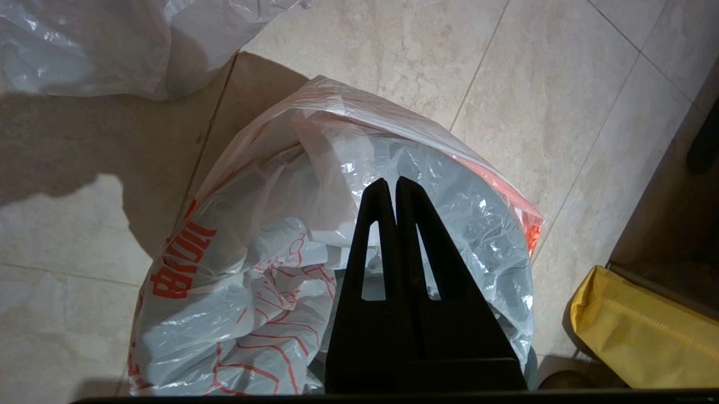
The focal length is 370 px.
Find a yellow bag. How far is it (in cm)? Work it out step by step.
Pixel: (640, 331)
Edges: (625, 382), (669, 290)
Span in pixels = √((669 - 625)² + (382 - 290)²) = 102 px
Real span ≈ 18.5 cm
Distance from the camera = focal length × real span / span in pixels = 370 × 18.5 / 102 = 67.1 cm
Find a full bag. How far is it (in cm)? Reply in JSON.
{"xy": [85, 45], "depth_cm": 30.1}
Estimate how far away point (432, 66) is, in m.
0.494
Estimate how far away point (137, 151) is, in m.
0.400
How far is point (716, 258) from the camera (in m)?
0.855
